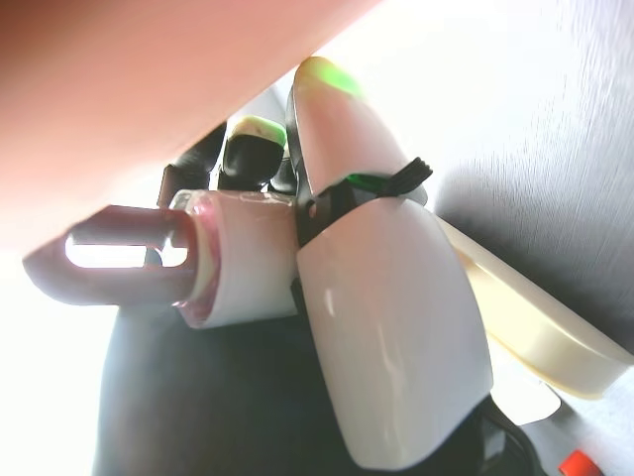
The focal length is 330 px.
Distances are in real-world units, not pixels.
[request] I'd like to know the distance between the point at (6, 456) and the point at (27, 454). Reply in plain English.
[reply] Straight-line distance, the point at (6, 456) to the point at (27, 454): 31 millimetres.
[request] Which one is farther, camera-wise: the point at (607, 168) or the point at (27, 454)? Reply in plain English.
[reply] Checking the point at (607, 168) against the point at (27, 454), the farther from the camera turns out to be the point at (27, 454).
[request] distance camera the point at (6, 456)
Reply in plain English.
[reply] From the viewpoint of this photo, the point at (6, 456) is 551 millimetres away.
